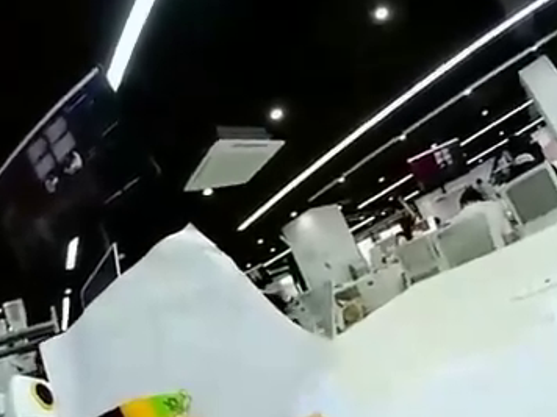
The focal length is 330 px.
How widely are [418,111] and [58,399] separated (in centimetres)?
581.5

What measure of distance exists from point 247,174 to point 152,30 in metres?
2.217

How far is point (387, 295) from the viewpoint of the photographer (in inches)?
138.09

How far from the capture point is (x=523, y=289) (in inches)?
14.72

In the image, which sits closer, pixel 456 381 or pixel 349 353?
pixel 456 381

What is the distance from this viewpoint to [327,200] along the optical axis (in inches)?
224.89

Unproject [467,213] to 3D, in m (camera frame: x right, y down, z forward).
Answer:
(1.266, -0.027, 1.966)

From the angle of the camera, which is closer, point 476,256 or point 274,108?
point 476,256

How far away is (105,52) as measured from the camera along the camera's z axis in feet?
6.854

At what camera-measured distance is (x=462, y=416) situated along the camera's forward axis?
176 mm

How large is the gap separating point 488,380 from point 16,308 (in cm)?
513.9

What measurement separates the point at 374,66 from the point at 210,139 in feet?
7.122

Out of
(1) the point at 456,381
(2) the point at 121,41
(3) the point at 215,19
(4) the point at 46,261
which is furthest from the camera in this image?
(3) the point at 215,19

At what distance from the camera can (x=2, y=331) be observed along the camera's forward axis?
313.7 centimetres

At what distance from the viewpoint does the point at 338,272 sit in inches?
212.19

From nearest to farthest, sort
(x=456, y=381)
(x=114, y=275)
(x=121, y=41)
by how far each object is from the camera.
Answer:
(x=456, y=381), (x=114, y=275), (x=121, y=41)

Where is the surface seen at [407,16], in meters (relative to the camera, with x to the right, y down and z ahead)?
(1.441, -2.190, 3.002)

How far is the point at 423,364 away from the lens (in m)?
0.318

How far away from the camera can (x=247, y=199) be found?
528.5 centimetres

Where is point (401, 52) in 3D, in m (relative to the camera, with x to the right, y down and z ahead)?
(1.524, -1.991, 3.566)

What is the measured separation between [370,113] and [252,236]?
2.707 metres

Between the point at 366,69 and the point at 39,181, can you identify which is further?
the point at 366,69

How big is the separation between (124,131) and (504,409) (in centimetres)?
84.3
